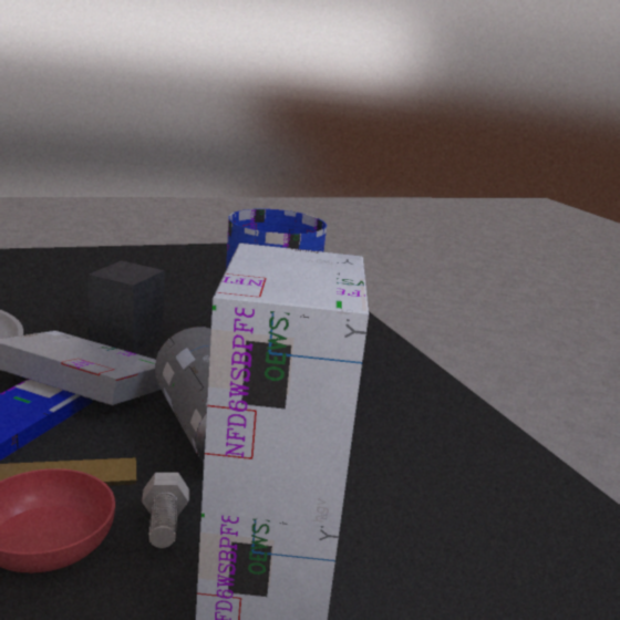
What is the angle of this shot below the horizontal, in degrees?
21
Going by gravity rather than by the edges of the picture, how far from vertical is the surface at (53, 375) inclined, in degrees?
14
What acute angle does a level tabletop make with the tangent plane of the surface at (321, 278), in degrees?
0
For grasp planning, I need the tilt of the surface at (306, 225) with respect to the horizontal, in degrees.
90
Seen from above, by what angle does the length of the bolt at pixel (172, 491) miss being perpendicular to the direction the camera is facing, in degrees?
82
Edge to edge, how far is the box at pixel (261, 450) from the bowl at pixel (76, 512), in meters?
0.062
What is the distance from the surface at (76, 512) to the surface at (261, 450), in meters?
0.190
